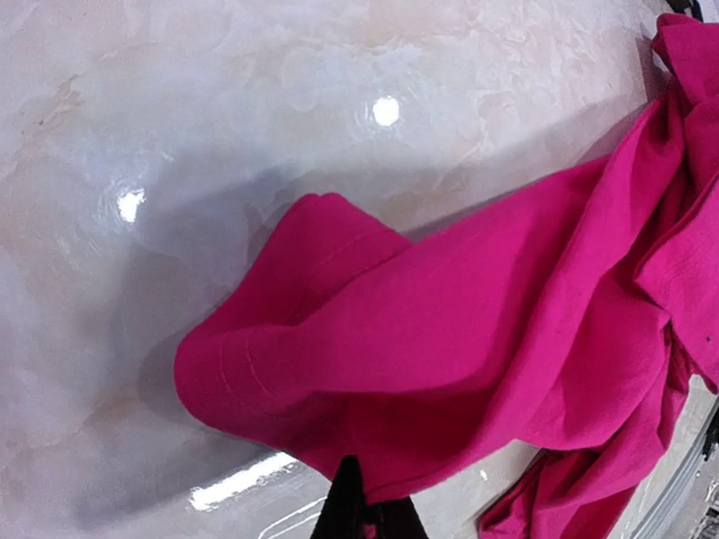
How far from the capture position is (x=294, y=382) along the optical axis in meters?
0.068

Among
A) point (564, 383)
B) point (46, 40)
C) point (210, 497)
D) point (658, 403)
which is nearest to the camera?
point (46, 40)

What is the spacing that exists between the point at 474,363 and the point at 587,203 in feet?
0.232

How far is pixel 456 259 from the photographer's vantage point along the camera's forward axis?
0.273 ft

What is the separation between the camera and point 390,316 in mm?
71

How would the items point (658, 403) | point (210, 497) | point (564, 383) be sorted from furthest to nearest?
point (658, 403) > point (564, 383) > point (210, 497)

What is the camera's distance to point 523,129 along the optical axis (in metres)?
0.127

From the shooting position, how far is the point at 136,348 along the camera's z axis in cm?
8.2

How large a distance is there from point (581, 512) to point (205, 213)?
22.9 centimetres

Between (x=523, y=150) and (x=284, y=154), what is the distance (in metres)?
0.085

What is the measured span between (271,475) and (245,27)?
12.0 cm

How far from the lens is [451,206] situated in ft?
0.379

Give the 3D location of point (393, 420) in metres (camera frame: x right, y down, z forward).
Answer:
(0.008, 0.034, 0.083)

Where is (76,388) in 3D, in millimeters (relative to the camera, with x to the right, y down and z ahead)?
(-68, 29, 75)

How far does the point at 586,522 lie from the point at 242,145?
0.242 metres

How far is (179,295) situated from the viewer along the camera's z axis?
0.085 metres

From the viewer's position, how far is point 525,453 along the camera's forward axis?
0.149 meters

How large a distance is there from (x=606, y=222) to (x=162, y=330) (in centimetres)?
13.5

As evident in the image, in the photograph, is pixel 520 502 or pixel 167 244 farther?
pixel 520 502

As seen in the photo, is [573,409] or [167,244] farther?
[573,409]

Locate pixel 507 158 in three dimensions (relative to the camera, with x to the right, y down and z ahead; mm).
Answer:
(50, -37, 124)

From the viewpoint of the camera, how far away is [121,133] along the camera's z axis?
0.075m

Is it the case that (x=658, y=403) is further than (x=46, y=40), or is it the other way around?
(x=658, y=403)
